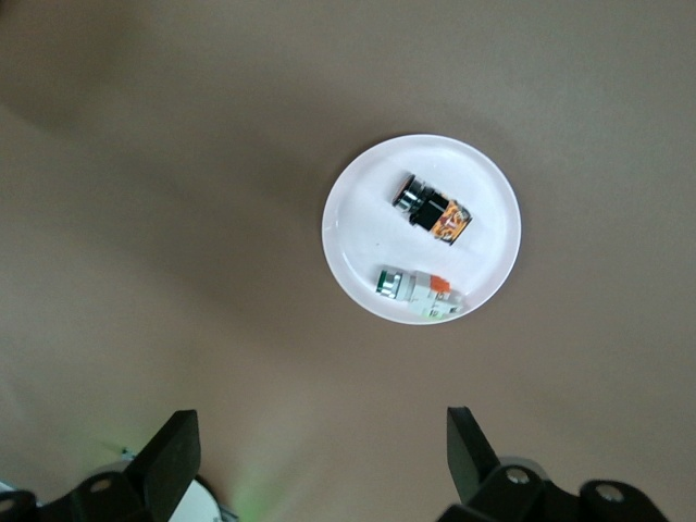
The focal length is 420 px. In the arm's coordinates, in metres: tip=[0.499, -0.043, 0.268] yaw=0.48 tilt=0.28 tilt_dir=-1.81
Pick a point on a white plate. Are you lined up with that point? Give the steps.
White plate: pixel (368, 236)
Going straight down, the gripper lands at: (387, 236)
Gap right in the picture: about -0.019 m
Gap up in the picture: about 0.000 m
Picture right, in the arm's axes = (cos(yaw), sin(yaw)) = (cos(0.48), sin(0.48)) = (0.887, 0.462)
Picture up, in the arm's axes = (-sin(yaw), cos(yaw)) = (-0.462, 0.887)
Move = gap right * picture right + gap up * picture up = -0.019 * (0.887, 0.462) + 0.000 * (-0.462, 0.887) = (-0.017, -0.009) m
New position = tip + move = (0.499, -0.043) + (-0.017, -0.009) = (0.482, -0.052) m
Length of the move = sqrt((-0.017)^2 + (-0.009)^2) = 0.019 m
Lined up (within 0.02 m)? 0.019 < 0.02, so yes
